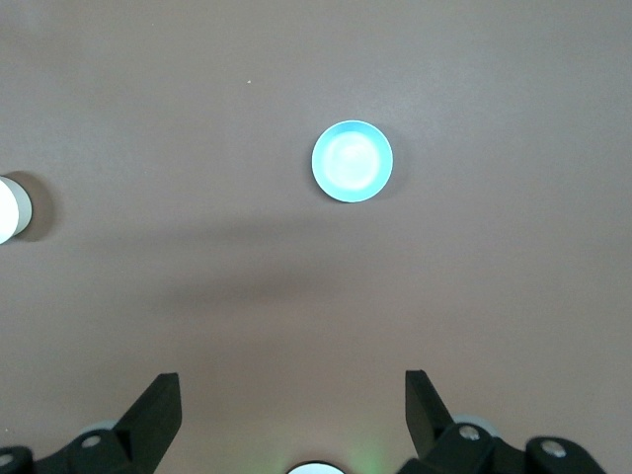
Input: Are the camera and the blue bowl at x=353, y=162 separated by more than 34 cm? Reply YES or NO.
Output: YES
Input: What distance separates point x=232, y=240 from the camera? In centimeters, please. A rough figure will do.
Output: Estimated at 64 cm.
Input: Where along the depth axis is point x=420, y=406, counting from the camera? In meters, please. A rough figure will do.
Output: 0.12 m, roughly.
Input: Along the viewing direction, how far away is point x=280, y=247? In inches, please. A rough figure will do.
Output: 25 in.
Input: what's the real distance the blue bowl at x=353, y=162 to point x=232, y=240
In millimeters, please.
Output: The distance is about 237 mm.
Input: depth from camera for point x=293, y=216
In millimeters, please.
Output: The camera is 629 mm from point x=293, y=216.
